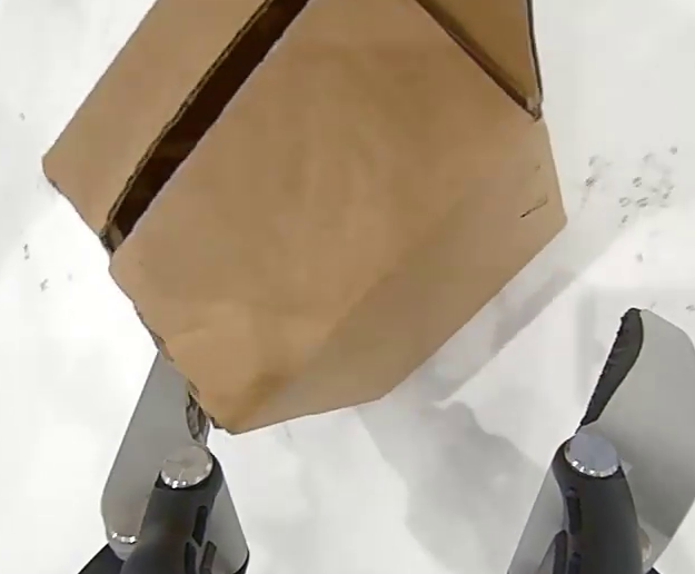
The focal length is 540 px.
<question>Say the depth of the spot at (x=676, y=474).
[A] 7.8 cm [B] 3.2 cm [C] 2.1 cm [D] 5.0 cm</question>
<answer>[A] 7.8 cm</answer>
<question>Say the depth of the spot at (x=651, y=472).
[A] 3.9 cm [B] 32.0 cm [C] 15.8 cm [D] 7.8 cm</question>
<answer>[D] 7.8 cm</answer>
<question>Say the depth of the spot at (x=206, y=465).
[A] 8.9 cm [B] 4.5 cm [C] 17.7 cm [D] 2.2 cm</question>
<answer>[A] 8.9 cm</answer>
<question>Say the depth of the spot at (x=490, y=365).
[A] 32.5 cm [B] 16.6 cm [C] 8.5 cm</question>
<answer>[B] 16.6 cm</answer>
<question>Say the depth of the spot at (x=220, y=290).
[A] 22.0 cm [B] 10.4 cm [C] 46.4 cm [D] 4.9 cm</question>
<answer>[B] 10.4 cm</answer>
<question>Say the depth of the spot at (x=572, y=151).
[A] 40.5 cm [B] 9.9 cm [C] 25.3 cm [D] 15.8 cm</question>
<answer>[D] 15.8 cm</answer>
